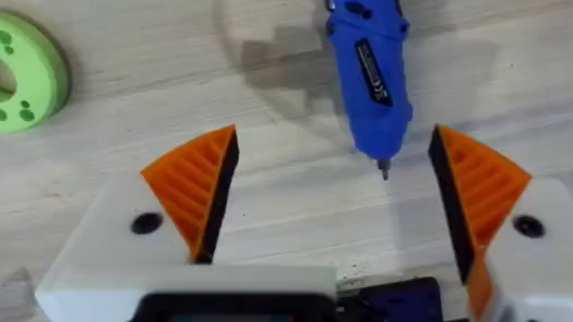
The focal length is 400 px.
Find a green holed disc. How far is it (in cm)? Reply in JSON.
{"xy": [9, 39], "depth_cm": 27.3}
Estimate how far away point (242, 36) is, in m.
0.29
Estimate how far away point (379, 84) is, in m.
0.27
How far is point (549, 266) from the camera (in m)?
0.09
